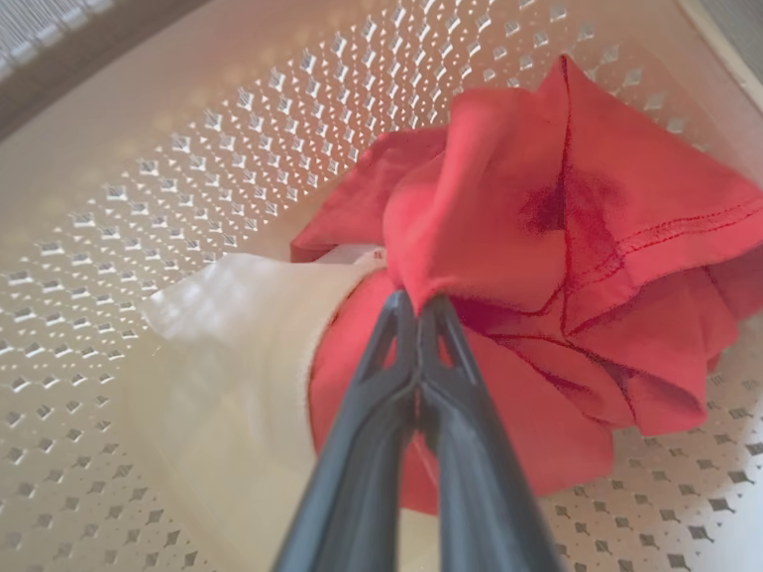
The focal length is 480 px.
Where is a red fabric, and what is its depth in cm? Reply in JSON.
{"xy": [601, 247], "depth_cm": 15.6}
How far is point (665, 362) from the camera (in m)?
0.159
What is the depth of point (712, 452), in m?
0.182
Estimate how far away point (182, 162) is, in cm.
15.5
